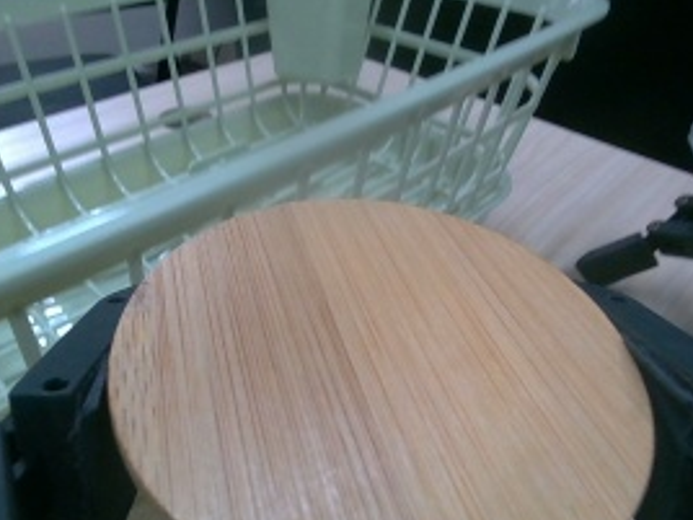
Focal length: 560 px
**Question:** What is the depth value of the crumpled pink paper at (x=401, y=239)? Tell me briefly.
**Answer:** I don't see the crumpled pink paper anywhere in the frame.

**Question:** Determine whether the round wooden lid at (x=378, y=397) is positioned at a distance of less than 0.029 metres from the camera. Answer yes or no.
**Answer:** no

